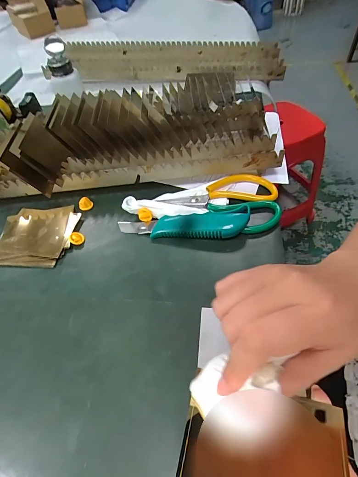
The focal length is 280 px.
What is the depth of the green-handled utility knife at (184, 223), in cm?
38.5
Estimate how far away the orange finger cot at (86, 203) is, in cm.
43.5
